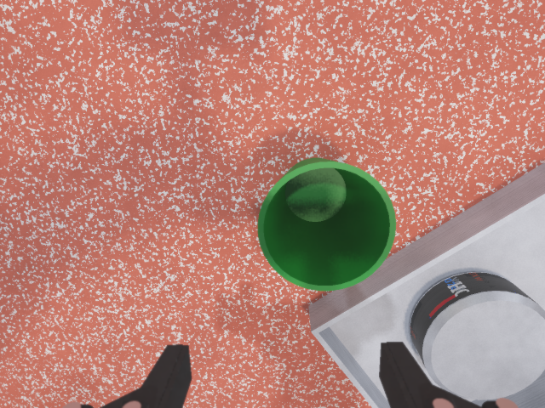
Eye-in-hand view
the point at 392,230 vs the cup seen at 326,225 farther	the cup seen at 326,225
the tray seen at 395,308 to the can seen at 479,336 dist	5.6 centimeters
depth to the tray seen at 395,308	27.0 centimeters
